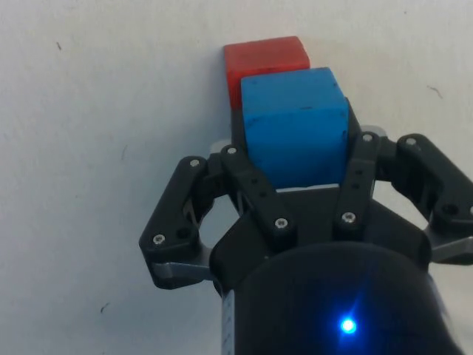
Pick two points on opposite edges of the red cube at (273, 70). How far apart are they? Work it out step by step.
Physical span ≈ 4.7 cm
Edge pixels: (227, 78), (310, 64)
Apparent span = √((310 - 227)² + (78 - 64)²) = 84 px
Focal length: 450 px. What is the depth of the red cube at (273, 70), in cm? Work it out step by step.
Distance = focal length × physical span / apparent span = 450 × 4.7 / 84 = 25.2 cm
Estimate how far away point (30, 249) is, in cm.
38.4
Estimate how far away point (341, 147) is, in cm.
19.7
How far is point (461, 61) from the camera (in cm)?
30.8
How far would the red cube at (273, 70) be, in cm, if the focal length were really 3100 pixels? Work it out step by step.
Distance = focal length × physical span / apparent span = 3100 × 4.7 / 84 = 173.5 cm
